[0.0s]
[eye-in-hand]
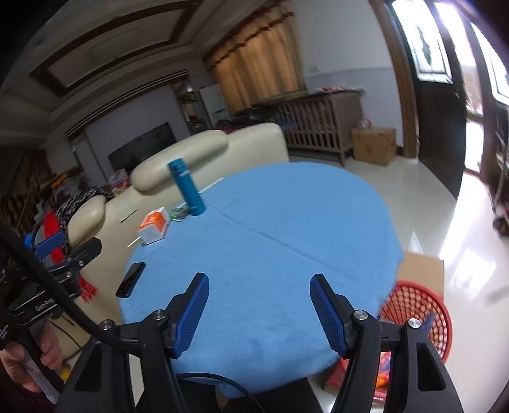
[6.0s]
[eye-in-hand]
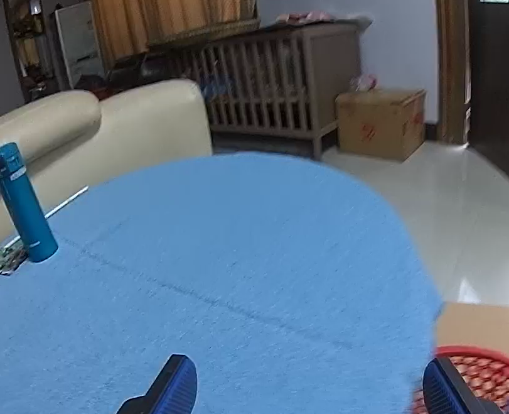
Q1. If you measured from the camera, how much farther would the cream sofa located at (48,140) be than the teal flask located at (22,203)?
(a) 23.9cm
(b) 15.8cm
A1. a

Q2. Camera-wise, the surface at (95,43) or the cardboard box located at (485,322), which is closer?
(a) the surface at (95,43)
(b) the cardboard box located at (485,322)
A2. b

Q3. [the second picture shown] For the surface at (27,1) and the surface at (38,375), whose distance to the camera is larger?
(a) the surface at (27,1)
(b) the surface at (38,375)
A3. a

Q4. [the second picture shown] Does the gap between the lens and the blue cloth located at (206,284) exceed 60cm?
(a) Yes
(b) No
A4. b

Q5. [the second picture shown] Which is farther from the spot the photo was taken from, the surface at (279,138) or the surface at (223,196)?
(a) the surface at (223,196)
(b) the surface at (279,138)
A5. b

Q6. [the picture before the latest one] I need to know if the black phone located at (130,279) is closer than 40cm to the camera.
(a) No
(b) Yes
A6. a

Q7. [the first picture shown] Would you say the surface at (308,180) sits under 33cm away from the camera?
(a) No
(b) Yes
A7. a

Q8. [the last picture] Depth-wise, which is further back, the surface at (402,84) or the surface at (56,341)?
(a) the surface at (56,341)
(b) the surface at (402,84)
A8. b

